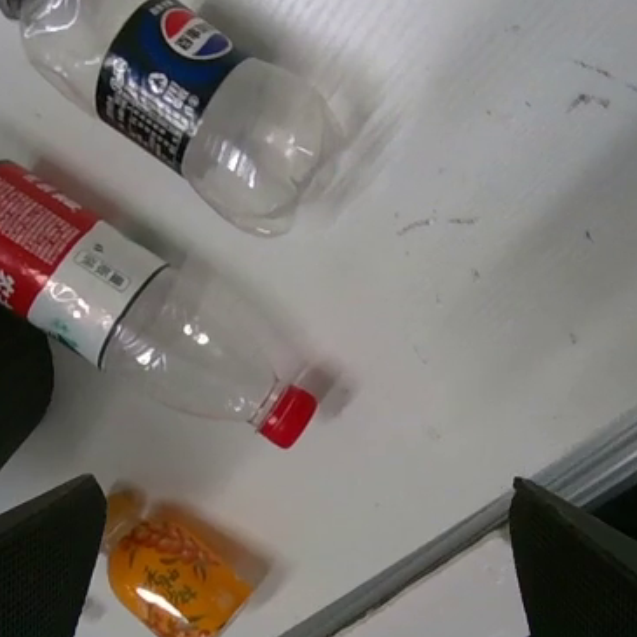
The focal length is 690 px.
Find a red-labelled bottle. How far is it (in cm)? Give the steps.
Pixel: (107, 299)
Opposite edges: (71, 347), (131, 240)
Size in the image = √((131 − 71)² + (347 − 240)²) = 123 px
True size ≈ 5.8 cm
Distance = focal length × true size ÷ size in the image = 690 × 5.8 ÷ 123 = 32.5 cm
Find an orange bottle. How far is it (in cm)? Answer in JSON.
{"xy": [180, 585], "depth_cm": 42.9}
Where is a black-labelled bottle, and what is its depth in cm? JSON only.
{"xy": [185, 105], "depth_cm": 25.0}
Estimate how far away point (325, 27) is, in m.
0.275
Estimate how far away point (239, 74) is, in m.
0.250
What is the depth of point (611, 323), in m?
0.316
